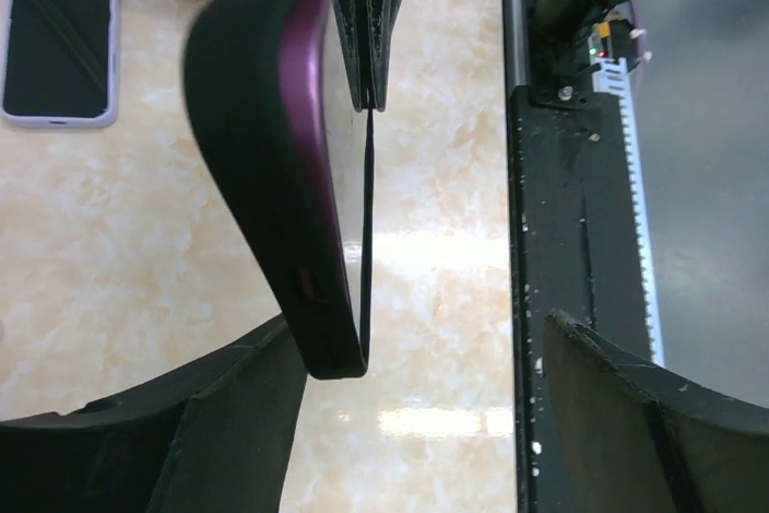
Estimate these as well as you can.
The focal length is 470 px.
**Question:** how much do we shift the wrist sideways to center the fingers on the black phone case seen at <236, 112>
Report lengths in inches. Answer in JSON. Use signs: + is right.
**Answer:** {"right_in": -0.8}

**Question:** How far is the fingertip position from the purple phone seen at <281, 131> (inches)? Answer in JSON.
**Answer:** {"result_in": 4.0}

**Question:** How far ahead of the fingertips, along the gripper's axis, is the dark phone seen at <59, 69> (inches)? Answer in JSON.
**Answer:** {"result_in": 10.5}

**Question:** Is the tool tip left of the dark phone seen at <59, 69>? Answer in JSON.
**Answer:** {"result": false}

